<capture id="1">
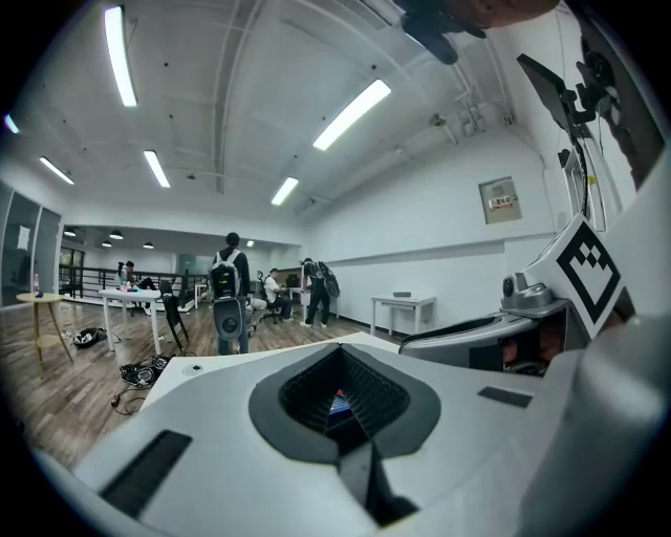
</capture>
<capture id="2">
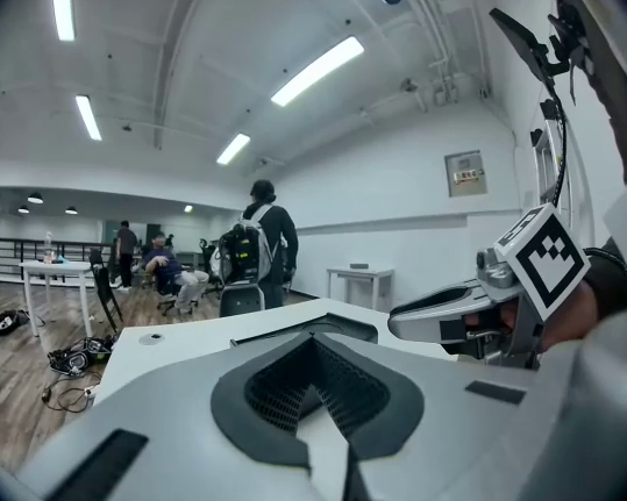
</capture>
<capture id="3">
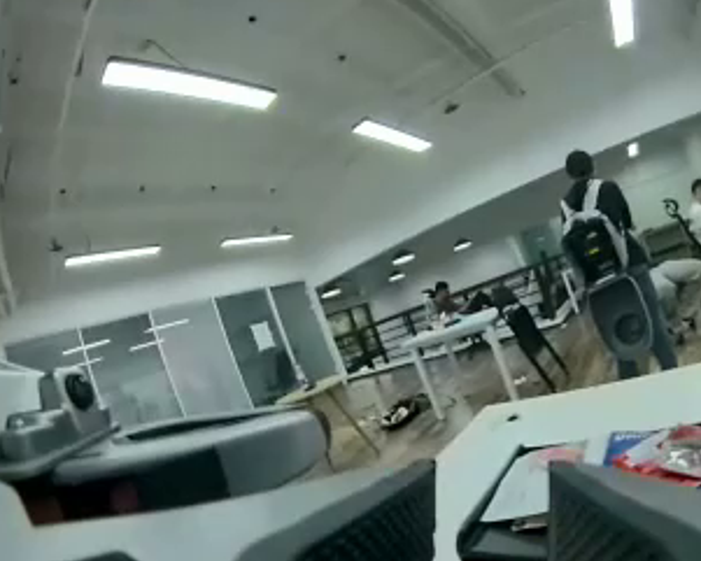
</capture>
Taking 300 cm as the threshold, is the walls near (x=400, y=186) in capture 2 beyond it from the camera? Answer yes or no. no
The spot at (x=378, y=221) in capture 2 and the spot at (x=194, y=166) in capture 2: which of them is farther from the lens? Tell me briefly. Probably the spot at (x=194, y=166) in capture 2.
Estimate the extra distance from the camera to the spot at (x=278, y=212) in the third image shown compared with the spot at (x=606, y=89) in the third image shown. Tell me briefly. 305 cm more distance.
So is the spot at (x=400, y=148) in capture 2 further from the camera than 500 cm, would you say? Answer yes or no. no
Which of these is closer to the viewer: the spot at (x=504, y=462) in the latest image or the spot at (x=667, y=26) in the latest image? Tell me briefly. It's the spot at (x=504, y=462) in the latest image.
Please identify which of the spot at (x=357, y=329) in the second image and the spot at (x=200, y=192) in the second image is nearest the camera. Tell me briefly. The spot at (x=357, y=329) in the second image is nearer.
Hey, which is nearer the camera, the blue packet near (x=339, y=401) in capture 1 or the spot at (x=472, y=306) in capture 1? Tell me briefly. Looks like the blue packet near (x=339, y=401) in capture 1.
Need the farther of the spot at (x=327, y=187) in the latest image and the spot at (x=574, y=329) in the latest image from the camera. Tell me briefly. The spot at (x=327, y=187) in the latest image sits farther back.
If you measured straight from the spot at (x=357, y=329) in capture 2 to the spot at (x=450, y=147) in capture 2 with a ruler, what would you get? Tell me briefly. Approximately 262 cm.
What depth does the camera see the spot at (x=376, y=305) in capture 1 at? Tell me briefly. 283 cm or so.
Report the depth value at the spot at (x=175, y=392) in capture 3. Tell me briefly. 487 cm, roughly.
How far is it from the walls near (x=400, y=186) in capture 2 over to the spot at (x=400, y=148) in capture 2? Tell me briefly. Approximately 59 cm.
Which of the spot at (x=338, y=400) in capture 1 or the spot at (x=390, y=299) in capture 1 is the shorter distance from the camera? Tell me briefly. The spot at (x=338, y=400) in capture 1 is in front.
